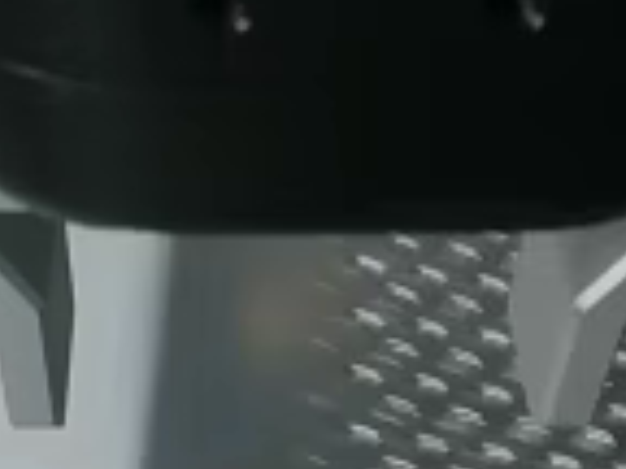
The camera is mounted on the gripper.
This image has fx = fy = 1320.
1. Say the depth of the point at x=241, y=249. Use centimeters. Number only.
41
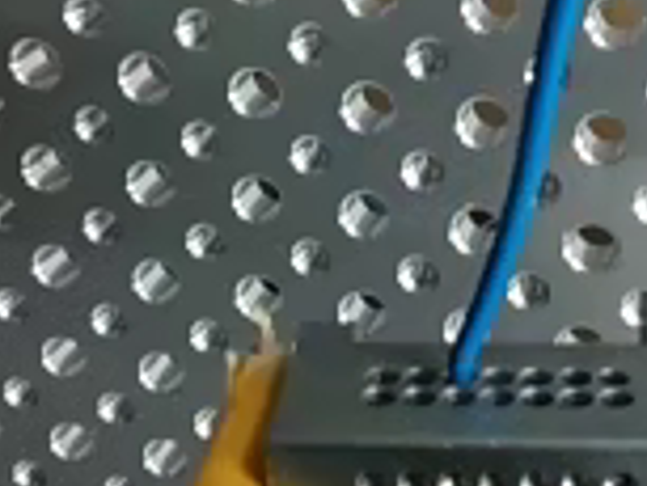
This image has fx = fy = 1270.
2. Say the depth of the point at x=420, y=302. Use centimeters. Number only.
23
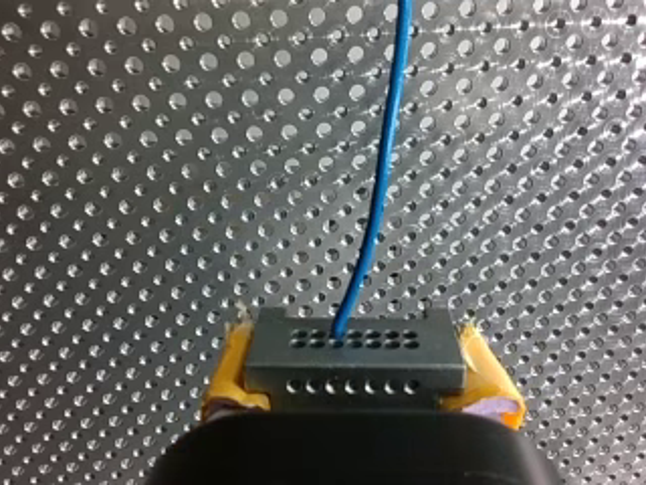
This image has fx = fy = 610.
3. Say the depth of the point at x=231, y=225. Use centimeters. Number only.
38
